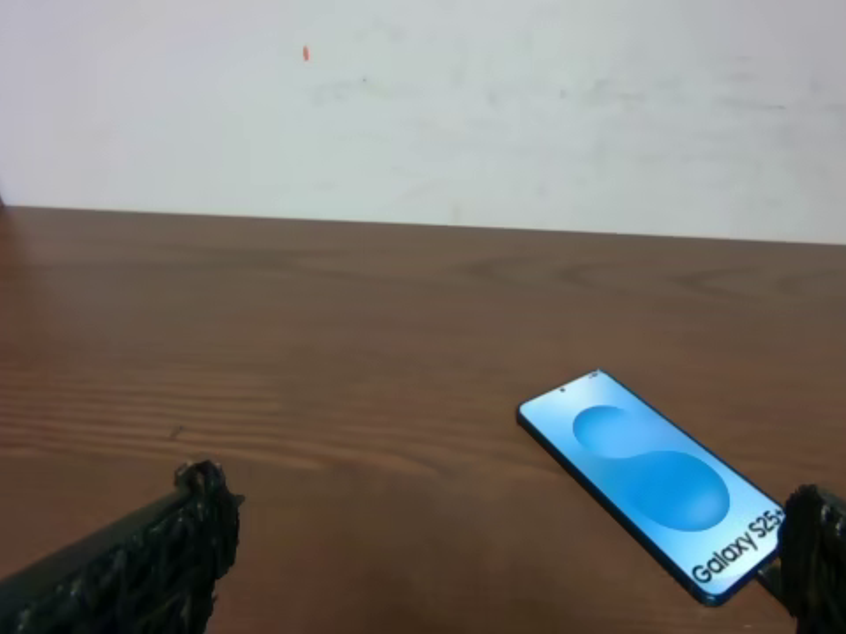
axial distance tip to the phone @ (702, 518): 5.7 inches
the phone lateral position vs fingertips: 3.9 inches to the right
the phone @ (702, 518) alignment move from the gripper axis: 3.9 inches to the right, 5.8 inches down
